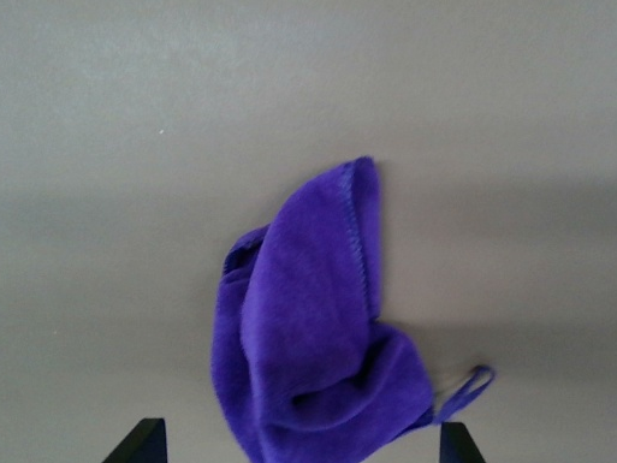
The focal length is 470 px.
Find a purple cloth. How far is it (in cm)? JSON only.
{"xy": [320, 383], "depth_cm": 21.7}
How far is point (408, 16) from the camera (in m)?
0.230
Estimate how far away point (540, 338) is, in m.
0.268
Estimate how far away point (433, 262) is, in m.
0.264
